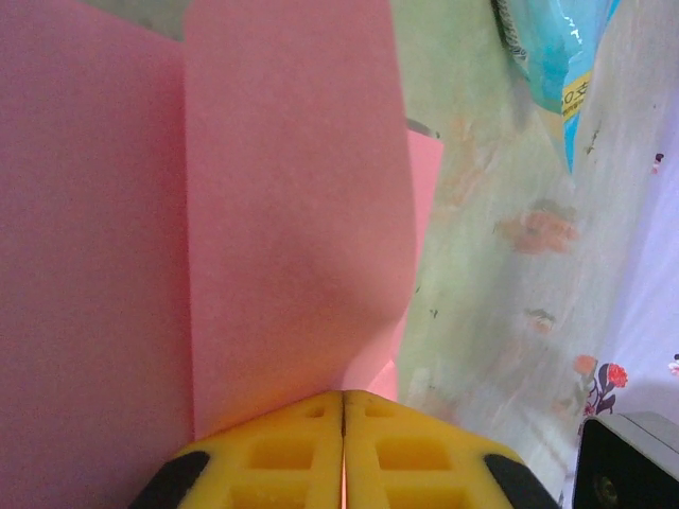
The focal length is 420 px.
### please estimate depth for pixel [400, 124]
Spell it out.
nine centimetres

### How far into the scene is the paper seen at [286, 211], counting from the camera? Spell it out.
seven centimetres

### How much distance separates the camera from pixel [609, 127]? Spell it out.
twenty-seven centimetres

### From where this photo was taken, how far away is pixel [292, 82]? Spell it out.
seven centimetres

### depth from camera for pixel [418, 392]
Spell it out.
thirteen centimetres

